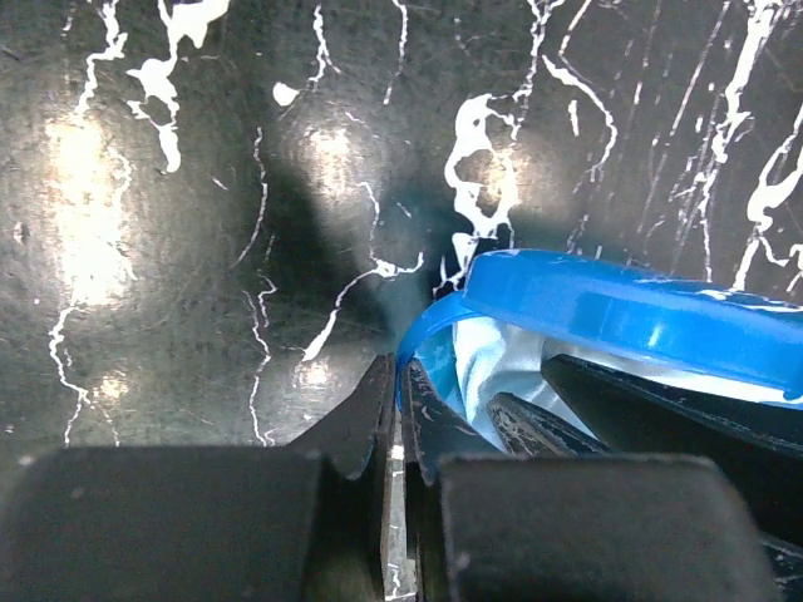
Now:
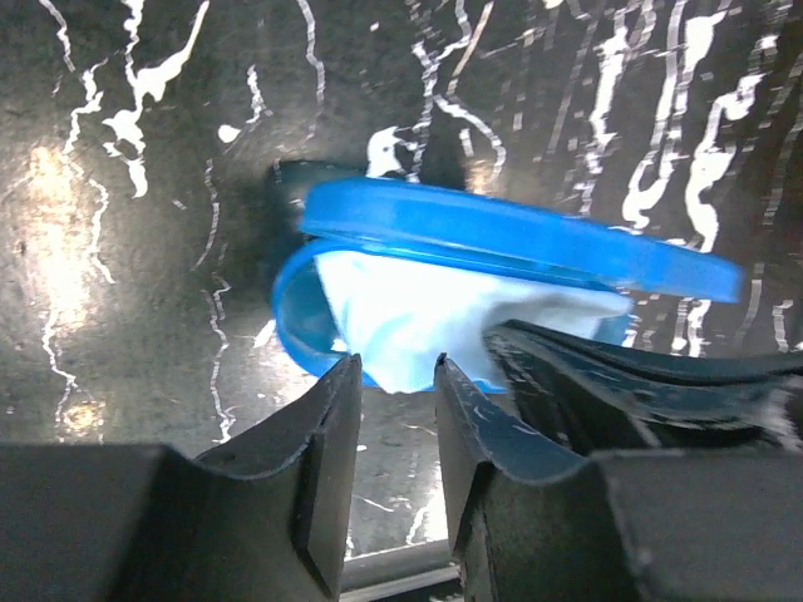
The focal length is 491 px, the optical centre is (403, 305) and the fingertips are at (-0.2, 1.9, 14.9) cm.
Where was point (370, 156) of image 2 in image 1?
[457, 130]
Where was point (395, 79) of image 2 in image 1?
[496, 32]
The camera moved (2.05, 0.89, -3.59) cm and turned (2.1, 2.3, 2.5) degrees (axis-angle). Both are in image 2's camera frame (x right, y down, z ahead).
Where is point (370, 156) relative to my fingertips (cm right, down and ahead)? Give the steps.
Match in image 1: (457, 130)
Lens distortion: small
Corrected for the turn = (457, 130) rotated by (-2.1, -2.3, -2.5) degrees = (429, 149)
Disparity in x = 429 - 370 = 59 px
Pixels from centre = 429 - 403 = 26 px
Depth = (focal length · move right - pixels from centre · move ahead) / disparity = (491 · 2.05 - 26 · (-3.59)) / 59 = (1006.55 - (-93.34)) / 59 = 1099.89 / 59 = 18.6 cm
Right of the camera = (x - centre x) · depth / focal length = (370 - 403) · 18.6 / 491 = -1.3 cm
Down from the camera = (y - centre y) · depth / focal length = (156 - 305) · 18.6 / 491 = -5.6 cm
From the fingertips = (right, down, depth) - fingertips = (-1.3, -5.6, 18.6) - (-0.2, 1.9, 14.9) = (-1.1, -7.5, 3.7) cm
Would the fingertips close on that exact spot? no
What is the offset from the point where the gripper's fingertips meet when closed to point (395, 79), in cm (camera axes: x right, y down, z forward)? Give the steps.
Match in image 1: (496, 32)
Lens distortion: small
Corrected for the turn = (496, 32) rotated by (-2.1, -2.3, -2.5) degrees = (463, 53)
Disparity in x = 463 - 395 = 68 px
Pixels from centre = 463 - 403 = 60 px
Depth = (focal length · move right - pixels from centre · move ahead) / disparity = (491 · 2.05 - 60 · (-3.59)) / 68 = (1006.55 - (-215.4)) / 68 = 1221.95 / 68 = 18.0 cm
Right of the camera = (x - centre x) · depth / focal length = (395 - 403) · 18.0 / 491 = -0.3 cm
Down from the camera = (y - centre y) · depth / focal length = (79 - 305) · 18.0 / 491 = -8.3 cm
From the fingertips = (right, down, depth) - fingertips = (-0.3, -8.3, 18.0) - (-0.2, 1.9, 14.9) = (-0.1, -10.2, 3.1) cm
Would the fingertips close on that exact spot? no
